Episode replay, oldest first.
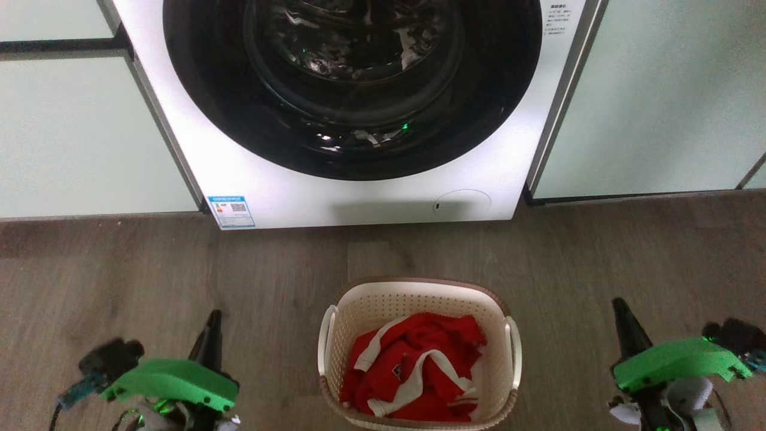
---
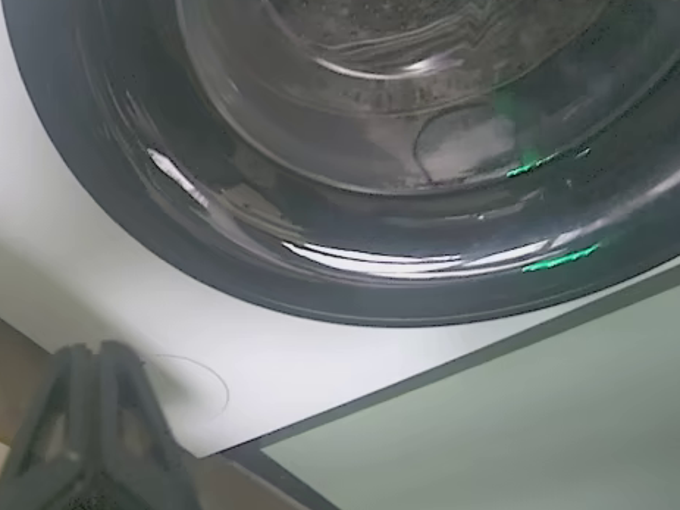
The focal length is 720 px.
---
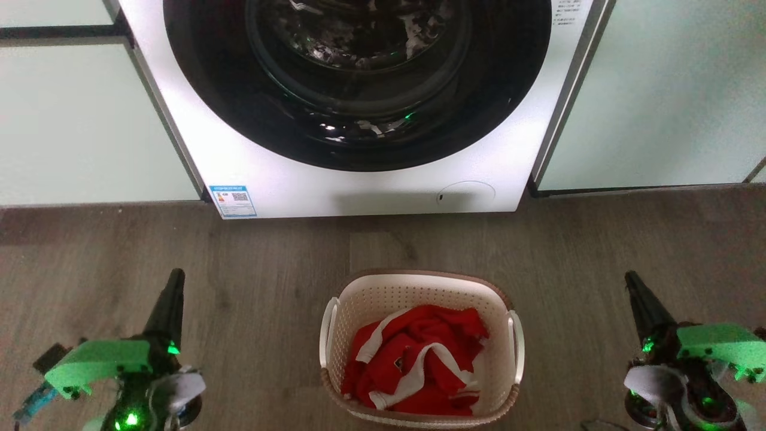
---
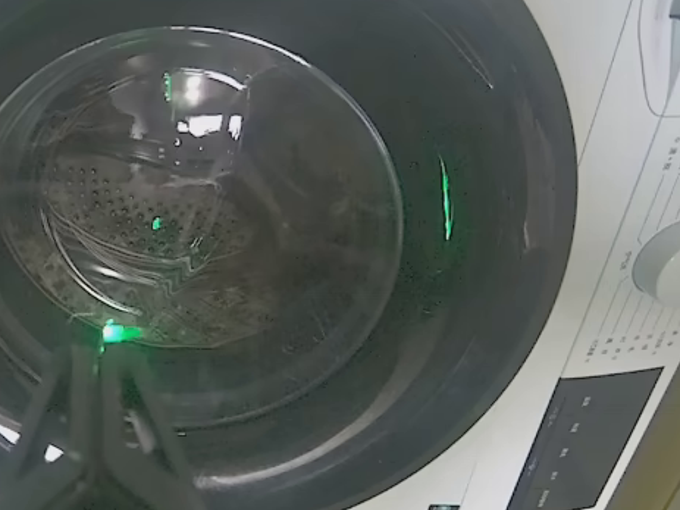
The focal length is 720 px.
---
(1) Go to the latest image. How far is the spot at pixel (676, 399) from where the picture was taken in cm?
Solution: ~61.2 cm.
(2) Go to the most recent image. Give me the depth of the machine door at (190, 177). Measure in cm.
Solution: ~46.4 cm.
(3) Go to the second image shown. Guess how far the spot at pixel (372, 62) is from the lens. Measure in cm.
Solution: ~48.3 cm.
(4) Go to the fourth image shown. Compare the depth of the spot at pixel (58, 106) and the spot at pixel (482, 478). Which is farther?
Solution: The spot at pixel (482, 478).
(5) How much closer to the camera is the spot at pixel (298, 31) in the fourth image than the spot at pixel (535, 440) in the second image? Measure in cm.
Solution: 39.0 cm.
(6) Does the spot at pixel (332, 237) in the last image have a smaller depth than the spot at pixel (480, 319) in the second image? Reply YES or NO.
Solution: YES.
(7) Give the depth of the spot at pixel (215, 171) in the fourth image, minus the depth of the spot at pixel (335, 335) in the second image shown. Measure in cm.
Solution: -17.3 cm.
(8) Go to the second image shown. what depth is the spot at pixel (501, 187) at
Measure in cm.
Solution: ~51.7 cm.
